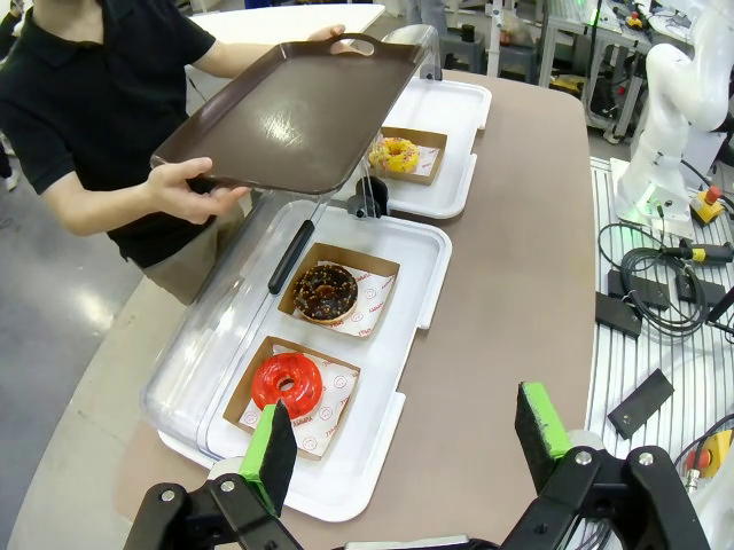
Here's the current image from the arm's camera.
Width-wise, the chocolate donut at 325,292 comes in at 9 centimetres.
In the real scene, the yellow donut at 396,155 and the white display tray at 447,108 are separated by 23 centimetres, point to point.
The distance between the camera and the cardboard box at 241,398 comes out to 51 centimetres.
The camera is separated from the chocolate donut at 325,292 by 59 centimetres.
